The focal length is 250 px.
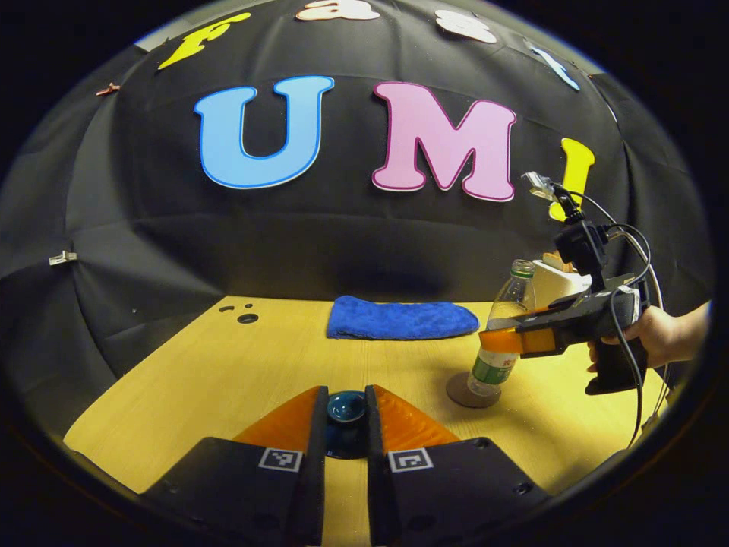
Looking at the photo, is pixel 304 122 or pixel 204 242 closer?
pixel 304 122

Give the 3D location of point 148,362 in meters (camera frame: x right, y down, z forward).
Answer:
(-0.413, 0.193, 0.299)

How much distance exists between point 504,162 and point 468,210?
170 millimetres

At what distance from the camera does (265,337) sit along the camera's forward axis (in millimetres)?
465

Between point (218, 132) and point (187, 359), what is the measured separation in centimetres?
55.3

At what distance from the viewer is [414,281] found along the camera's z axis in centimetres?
60.4

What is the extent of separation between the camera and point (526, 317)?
0.748 feet

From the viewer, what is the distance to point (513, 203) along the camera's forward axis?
49.9 cm

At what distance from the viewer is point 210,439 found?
0.058 meters

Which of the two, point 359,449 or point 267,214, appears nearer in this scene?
point 359,449

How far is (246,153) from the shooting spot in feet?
1.391

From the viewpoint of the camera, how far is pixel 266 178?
45.4 cm

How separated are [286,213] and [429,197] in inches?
12.56

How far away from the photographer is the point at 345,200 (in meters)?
0.502

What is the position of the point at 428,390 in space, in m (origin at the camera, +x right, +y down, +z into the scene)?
(0.105, 0.205, 0.329)

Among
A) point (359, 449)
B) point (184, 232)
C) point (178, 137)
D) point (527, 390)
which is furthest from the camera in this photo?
point (184, 232)

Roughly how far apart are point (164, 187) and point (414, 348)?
0.743 m

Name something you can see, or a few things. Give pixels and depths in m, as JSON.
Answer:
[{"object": "coaster", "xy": [471, 391], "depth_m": 0.296}, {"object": "teacup lid", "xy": [346, 409], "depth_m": 0.114}]
